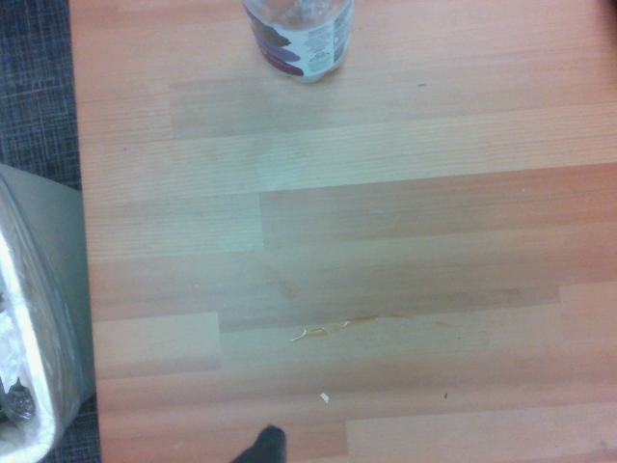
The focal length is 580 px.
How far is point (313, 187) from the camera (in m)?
0.439
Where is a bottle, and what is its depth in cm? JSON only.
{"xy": [297, 38], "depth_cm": 34.1}
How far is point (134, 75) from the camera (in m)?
0.443
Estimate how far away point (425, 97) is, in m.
0.438
